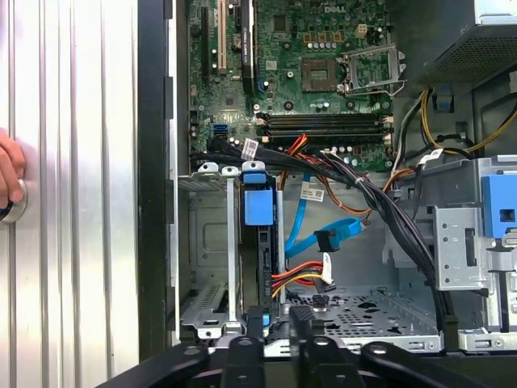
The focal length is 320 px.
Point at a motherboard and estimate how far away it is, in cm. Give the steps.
Position in the image: (284, 69)
Endpoints: (190, 85), (395, 85)
Apparent size = 395 - 190 = 205 px
True size ≈ 24.2 cm
Depth = focal length · true size / apparent size = 320 · 24.2 / 205 = 37.8 cm
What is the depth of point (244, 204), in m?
0.242
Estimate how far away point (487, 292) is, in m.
0.237
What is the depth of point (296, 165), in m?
0.317
